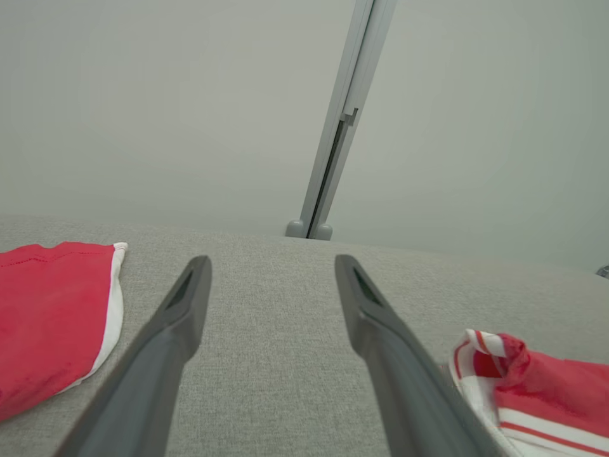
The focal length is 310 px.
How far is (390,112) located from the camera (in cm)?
65.7

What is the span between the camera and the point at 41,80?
49.4 cm

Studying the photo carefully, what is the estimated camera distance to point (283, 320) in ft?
0.813

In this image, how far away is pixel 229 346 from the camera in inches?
8.36

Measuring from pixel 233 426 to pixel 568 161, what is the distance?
0.969 m

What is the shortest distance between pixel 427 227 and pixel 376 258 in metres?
0.470

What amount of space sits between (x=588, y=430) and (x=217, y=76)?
63.9 centimetres

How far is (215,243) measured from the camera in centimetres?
34.3

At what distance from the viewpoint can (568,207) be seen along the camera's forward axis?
0.866m

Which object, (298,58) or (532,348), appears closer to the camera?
(532,348)

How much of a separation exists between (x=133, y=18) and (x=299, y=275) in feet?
1.646

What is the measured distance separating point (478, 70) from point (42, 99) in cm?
81.7

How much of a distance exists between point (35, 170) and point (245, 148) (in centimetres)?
40.8

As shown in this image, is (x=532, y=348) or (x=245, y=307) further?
(x=532, y=348)

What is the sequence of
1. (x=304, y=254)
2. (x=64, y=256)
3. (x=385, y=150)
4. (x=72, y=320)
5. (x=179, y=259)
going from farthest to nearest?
(x=385, y=150) → (x=304, y=254) → (x=179, y=259) → (x=64, y=256) → (x=72, y=320)

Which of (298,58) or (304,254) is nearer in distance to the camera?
(304,254)

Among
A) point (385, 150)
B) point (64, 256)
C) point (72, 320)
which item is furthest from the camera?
point (385, 150)

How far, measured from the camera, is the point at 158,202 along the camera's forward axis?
0.642 meters

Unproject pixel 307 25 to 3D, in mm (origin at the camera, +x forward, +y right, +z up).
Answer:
(550, 6, 351)

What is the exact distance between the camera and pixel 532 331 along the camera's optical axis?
0.324 m

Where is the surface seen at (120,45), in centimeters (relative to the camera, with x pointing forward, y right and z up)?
(50.0, -30.4, 30.5)

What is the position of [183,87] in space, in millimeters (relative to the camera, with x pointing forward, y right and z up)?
(551, -215, 252)

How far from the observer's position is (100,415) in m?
0.053
